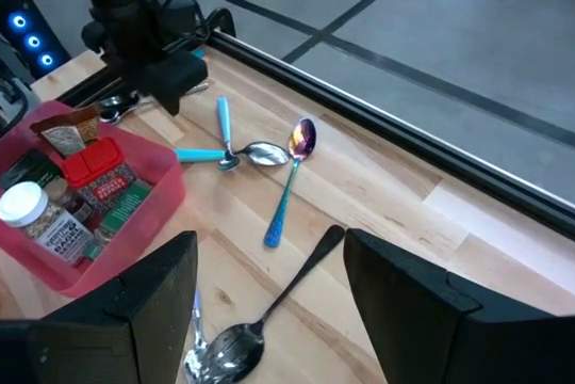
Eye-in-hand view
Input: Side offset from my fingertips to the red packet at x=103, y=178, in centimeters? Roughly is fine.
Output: Close to 16 cm to the left.
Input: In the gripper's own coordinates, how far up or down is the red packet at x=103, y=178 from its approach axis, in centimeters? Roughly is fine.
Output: The gripper's vertical error to the red packet at x=103, y=178, expressed in its own frame, is 7 cm down.
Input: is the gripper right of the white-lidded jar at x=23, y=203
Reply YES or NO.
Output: YES.
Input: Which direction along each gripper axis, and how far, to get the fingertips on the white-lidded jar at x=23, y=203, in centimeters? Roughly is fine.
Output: You'd move 22 cm to the left, 7 cm down and 20 cm forward.
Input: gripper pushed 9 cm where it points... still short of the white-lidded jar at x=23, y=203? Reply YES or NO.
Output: YES.
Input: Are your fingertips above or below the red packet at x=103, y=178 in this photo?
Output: The fingertips appear below the red packet at x=103, y=178 in the photo.
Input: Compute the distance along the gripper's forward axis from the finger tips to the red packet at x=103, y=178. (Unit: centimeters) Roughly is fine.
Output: The red packet at x=103, y=178 is 26 cm ahead.
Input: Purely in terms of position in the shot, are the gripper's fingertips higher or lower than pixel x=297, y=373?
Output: The gripper's fingertips are higher in the shot.
